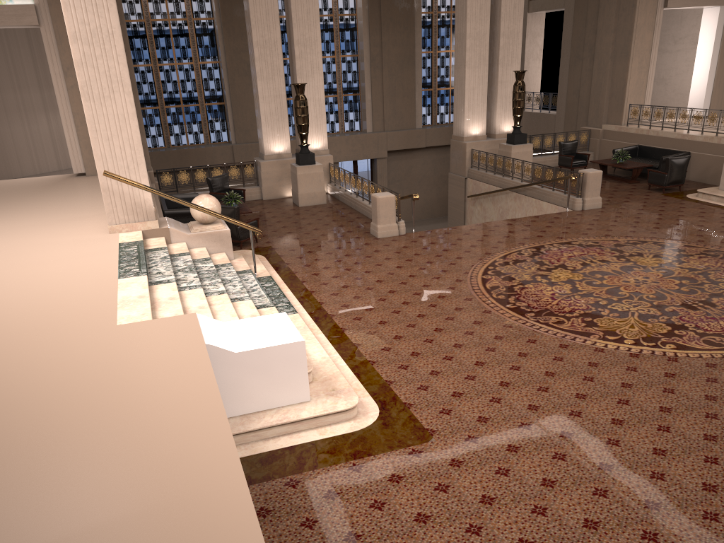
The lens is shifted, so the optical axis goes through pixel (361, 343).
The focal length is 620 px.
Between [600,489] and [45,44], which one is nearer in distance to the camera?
[600,489]

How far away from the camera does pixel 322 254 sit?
453 inches

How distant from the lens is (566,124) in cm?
2098

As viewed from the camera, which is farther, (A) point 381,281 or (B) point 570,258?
(B) point 570,258

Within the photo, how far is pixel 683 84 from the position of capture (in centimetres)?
2286

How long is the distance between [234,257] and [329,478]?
611cm

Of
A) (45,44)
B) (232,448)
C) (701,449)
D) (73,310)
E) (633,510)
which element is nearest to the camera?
(232,448)

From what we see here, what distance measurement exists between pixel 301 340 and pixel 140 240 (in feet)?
14.3

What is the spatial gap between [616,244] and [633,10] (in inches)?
402

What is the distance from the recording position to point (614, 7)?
58.6 feet

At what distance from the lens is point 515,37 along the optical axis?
17.2 m

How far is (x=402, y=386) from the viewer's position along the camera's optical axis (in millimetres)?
6746

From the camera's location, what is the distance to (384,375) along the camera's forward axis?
701 cm

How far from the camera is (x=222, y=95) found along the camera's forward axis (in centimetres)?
2207

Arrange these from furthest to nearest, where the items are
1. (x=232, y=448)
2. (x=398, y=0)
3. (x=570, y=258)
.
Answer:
1. (x=398, y=0)
2. (x=570, y=258)
3. (x=232, y=448)

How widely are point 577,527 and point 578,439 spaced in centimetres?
121

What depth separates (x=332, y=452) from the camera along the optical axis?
18.6 ft

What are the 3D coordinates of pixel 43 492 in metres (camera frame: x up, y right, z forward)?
(-0.89, -1.91, 3.73)

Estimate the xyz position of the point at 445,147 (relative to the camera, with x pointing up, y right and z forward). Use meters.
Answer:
(7.92, 3.36, 25.21)

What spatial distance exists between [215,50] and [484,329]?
18.0 meters

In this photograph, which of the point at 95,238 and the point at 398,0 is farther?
the point at 398,0

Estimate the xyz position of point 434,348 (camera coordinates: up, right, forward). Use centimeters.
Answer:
(-6, 88, 759)

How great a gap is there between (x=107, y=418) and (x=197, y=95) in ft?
65.6
